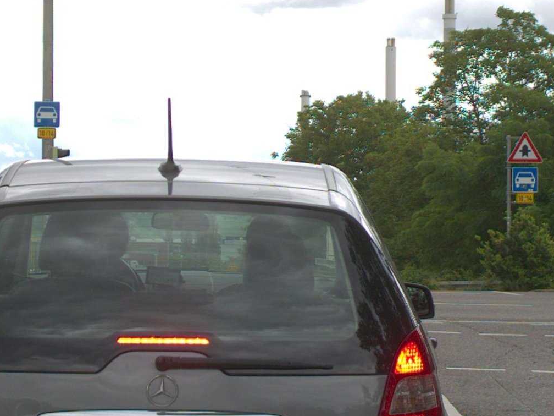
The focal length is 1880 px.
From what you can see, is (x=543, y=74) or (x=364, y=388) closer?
(x=364, y=388)

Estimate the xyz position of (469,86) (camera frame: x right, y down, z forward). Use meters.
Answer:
(7.69, -4.81, 75.14)

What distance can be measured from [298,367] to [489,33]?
7002cm

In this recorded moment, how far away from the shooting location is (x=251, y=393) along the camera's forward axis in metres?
5.09

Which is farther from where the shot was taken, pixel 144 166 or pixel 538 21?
pixel 538 21

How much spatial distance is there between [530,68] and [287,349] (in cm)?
6743

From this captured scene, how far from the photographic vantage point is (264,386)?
5094mm

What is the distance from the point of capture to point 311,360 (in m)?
5.25

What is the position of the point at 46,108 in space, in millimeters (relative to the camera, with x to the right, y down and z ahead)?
(-5268, -2253, 43054)

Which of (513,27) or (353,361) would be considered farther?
(513,27)

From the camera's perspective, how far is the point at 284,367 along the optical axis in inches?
207

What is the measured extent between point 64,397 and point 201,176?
0.85 metres

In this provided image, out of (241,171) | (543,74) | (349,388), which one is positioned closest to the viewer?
(349,388)

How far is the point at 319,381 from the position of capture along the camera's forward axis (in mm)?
5089

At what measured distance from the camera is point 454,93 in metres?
73.9

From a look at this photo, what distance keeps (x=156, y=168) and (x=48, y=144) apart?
3777cm

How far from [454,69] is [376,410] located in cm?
6951

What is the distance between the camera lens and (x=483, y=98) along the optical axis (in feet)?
248

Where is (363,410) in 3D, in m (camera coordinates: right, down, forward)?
(0.23, 0.55, 5.13)

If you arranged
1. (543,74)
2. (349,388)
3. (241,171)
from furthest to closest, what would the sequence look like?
(543,74)
(241,171)
(349,388)

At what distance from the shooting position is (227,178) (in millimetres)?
5724

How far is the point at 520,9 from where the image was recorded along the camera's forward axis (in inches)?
2978

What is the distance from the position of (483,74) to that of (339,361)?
71599 millimetres
